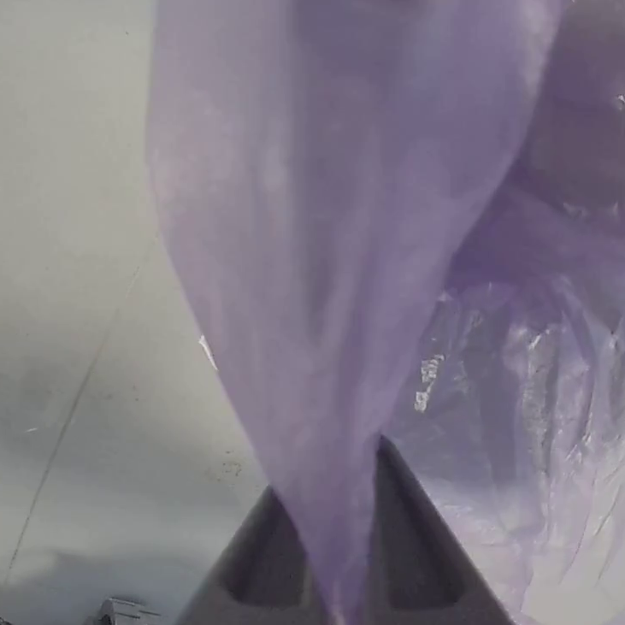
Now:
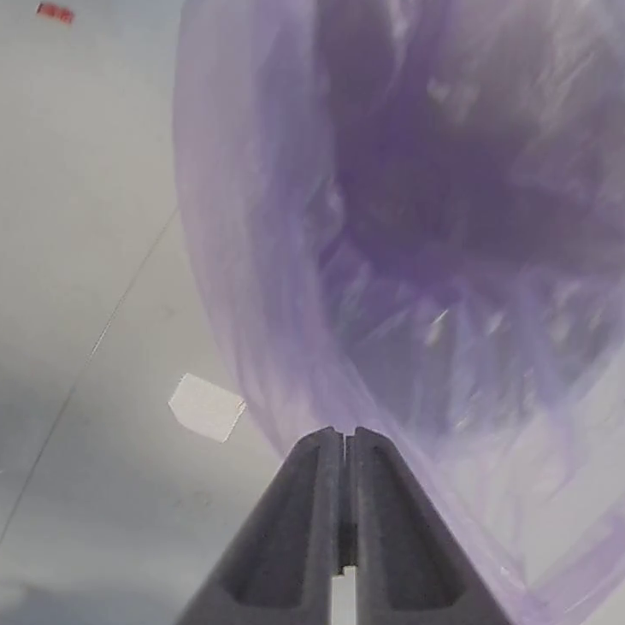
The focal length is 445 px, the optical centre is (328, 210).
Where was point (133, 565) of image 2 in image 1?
[165, 530]
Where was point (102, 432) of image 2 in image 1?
[126, 404]
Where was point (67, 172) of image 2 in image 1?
[69, 127]
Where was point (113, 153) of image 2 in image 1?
[120, 103]
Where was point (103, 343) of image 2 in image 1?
[122, 313]
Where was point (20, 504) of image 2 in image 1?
[47, 476]
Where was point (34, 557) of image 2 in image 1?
[65, 524]
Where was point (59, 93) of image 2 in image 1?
[54, 38]
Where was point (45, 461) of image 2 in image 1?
[70, 434]
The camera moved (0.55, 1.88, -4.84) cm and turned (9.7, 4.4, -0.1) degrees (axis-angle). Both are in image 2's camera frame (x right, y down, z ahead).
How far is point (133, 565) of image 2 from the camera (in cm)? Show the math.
In image 1: (165, 530)
Lens distortion: too large to triangulate
Depth by eye ≈ 32.5 cm
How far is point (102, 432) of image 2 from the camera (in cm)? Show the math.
In image 1: (126, 404)
Lens distortion: too large to triangulate
Depth by eye ≈ 32.0 cm
